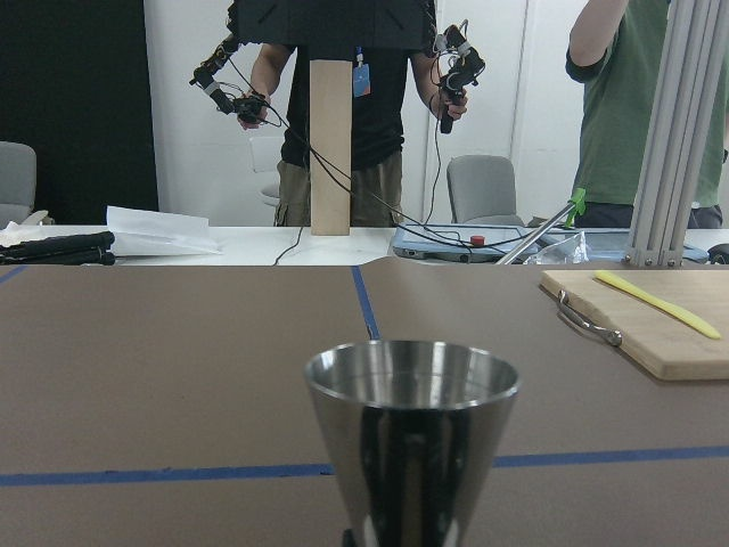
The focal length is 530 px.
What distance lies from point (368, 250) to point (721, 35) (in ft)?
2.376

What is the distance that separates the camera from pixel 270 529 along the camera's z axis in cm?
26.0

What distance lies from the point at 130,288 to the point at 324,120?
0.728 meters

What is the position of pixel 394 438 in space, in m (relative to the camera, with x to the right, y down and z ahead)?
(0.010, 0.054, 0.176)

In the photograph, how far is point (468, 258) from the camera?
106.3 centimetres

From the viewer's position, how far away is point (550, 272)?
2.037 ft

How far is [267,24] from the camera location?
1.113 metres

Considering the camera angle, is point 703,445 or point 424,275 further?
point 424,275

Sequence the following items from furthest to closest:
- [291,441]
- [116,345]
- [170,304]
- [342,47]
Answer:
1. [342,47]
2. [170,304]
3. [116,345]
4. [291,441]

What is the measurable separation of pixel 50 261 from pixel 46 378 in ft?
1.935

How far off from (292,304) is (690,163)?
0.516 metres

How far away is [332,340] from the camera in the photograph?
1.546ft

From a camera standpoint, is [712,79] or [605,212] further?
[605,212]

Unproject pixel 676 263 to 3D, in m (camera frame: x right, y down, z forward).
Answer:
(0.406, -0.017, 0.690)

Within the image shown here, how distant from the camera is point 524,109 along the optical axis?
2.402m

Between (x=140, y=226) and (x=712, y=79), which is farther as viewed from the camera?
(x=140, y=226)

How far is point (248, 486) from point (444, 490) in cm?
14.7

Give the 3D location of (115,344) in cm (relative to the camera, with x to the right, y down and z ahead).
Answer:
(-21.2, 5.8, 45.0)

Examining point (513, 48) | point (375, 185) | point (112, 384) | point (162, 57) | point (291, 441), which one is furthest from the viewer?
point (513, 48)

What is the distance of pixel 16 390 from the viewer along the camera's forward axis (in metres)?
0.377

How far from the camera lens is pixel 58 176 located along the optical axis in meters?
2.151

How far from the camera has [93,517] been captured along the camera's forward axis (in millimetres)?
264

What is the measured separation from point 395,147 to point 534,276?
1.129 metres
